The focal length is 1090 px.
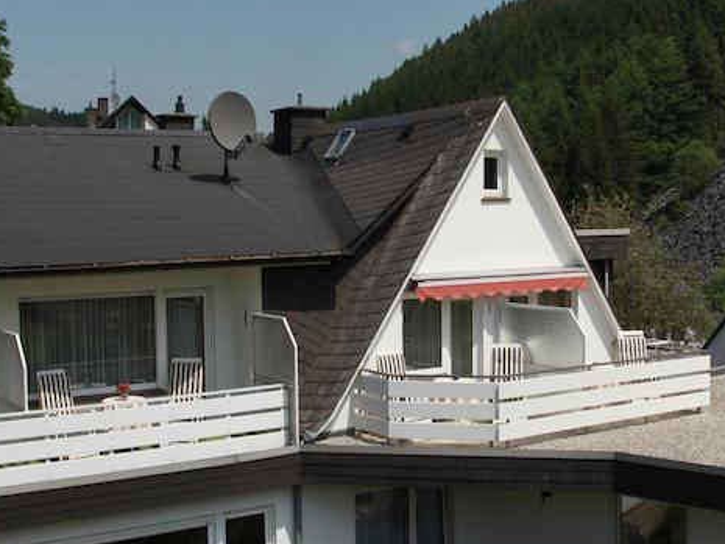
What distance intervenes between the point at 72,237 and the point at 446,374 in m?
6.70

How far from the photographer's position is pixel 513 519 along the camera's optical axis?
58.0 ft

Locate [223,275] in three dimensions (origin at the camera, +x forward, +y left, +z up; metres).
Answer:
(18.01, 2.29, -0.06)

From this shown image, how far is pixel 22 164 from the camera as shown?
1807 centimetres

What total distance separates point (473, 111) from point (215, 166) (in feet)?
16.1

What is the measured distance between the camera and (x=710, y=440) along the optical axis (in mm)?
16911

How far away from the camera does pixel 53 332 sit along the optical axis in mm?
16382

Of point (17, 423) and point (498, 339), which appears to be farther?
point (498, 339)

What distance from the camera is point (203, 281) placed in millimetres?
17748

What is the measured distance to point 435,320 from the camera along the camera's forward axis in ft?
61.9

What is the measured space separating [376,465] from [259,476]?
1684mm

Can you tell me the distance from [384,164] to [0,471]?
9441 mm

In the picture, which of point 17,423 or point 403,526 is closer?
point 17,423

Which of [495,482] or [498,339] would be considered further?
[498,339]

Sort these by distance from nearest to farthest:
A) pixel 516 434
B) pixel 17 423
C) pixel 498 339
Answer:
pixel 17 423
pixel 516 434
pixel 498 339

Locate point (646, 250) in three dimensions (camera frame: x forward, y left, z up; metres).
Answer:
(47.53, -12.45, 0.95)

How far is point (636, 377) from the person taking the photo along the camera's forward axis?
18.1m

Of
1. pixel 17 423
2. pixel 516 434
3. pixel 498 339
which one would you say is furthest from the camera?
pixel 498 339

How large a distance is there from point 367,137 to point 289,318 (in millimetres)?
5137

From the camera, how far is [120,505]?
14448 millimetres

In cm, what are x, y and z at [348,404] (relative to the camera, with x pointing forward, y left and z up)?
(1700, 22, -208)

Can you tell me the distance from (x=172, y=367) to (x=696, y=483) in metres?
8.16

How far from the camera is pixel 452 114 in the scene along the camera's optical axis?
20028mm
